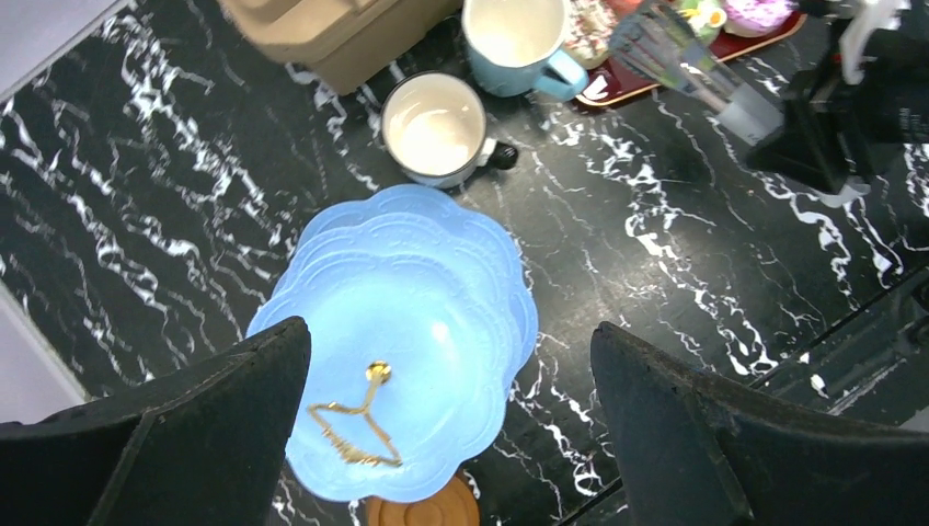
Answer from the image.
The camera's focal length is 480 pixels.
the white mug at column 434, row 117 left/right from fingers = left: 16 mm
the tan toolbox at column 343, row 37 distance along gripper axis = 243 mm
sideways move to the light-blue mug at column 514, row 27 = right: 48 mm
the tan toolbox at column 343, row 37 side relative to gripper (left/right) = left
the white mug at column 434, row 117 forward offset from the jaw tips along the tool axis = 264 mm
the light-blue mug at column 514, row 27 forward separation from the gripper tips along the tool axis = 301 mm
